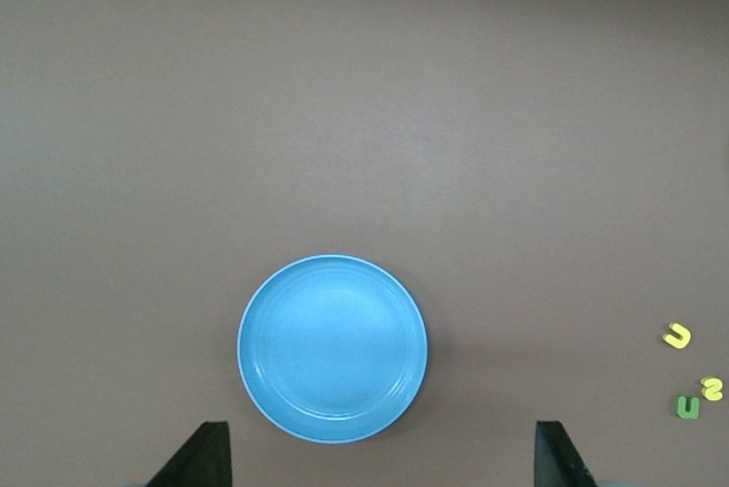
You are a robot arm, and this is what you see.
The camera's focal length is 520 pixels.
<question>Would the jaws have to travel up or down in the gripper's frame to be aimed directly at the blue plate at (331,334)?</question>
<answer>Down.</answer>
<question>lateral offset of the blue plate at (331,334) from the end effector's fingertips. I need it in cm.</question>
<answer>Left by 8.3 centimeters.</answer>
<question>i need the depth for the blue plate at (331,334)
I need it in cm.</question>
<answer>~55.6 centimeters.</answer>
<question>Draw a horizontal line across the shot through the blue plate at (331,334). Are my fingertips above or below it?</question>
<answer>Below.</answer>
